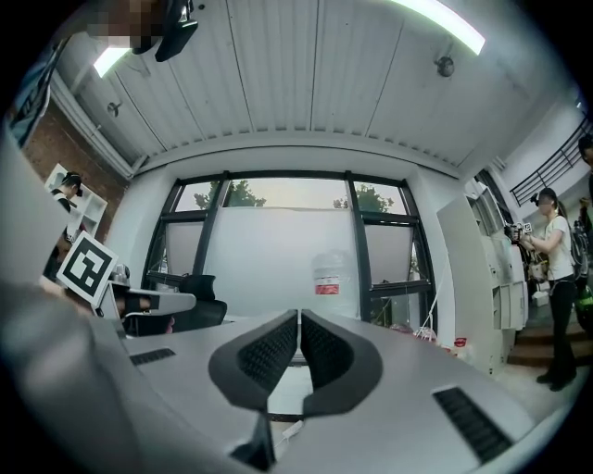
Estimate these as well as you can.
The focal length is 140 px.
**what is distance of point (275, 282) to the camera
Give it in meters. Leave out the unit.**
1.318

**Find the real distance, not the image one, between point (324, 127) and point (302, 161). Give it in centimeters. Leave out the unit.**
52.2

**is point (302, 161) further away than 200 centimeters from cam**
Nope

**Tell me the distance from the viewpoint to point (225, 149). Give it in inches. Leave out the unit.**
57.9

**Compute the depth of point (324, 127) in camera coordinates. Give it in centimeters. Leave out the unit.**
144.8

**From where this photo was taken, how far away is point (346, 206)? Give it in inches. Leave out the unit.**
63.7

